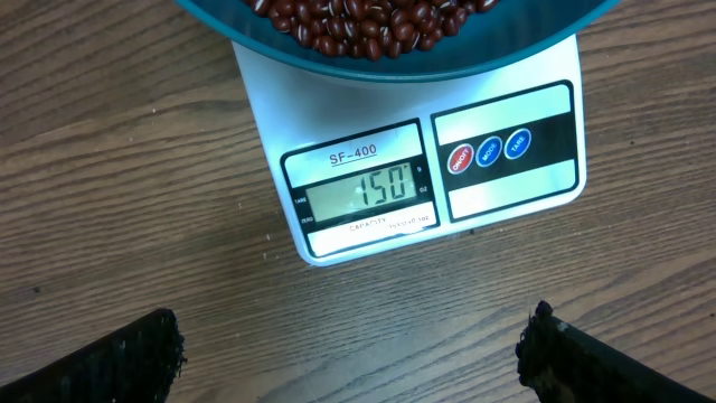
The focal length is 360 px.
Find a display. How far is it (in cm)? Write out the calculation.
Location: (384, 186)
Opposite edges: (311, 205), (413, 179)
Apparent size = √((413 − 311)² + (205 − 179)²) = 105 px
Real size ≈ 5.2 cm
Distance from the camera = focal length × real size ÷ apparent size = 360 × 5.2 ÷ 105 = 17.8 cm
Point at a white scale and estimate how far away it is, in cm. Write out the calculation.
Location: (408, 162)
Opposite edges: (265, 155), (584, 147)
Apparent size = √((584 − 265)² + (155 − 147)²) = 319 px
Real size ≈ 15.6 cm
Distance from the camera = focal length × real size ÷ apparent size = 360 × 15.6 ÷ 319 = 17.6 cm
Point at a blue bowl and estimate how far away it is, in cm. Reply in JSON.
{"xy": [540, 18], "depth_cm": 10.4}
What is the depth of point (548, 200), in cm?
18.6
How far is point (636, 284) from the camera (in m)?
0.21
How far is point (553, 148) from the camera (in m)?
0.18
